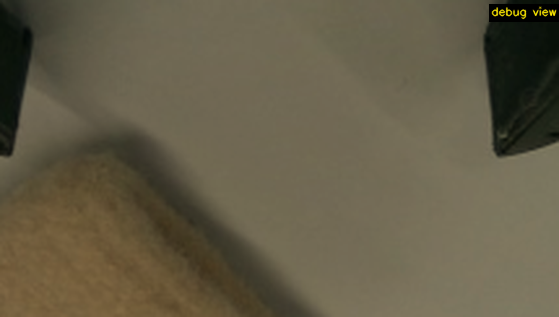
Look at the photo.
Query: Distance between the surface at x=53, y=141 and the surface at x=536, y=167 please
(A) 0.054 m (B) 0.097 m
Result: (B) 0.097 m
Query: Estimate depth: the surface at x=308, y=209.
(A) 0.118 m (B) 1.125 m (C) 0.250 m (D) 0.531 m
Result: (A) 0.118 m
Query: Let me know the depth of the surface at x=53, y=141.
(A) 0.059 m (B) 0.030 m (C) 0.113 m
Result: (C) 0.113 m
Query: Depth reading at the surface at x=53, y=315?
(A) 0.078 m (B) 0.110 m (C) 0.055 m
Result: (B) 0.110 m
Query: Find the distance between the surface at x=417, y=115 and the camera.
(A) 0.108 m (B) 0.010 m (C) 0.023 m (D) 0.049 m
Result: (A) 0.108 m
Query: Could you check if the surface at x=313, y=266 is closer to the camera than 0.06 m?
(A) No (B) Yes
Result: (A) No
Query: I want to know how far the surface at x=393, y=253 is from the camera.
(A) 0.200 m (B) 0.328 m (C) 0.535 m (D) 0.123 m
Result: (D) 0.123 m
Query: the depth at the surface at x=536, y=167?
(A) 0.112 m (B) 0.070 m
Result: (A) 0.112 m
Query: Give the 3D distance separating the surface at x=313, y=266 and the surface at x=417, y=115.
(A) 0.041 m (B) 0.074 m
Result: (A) 0.041 m
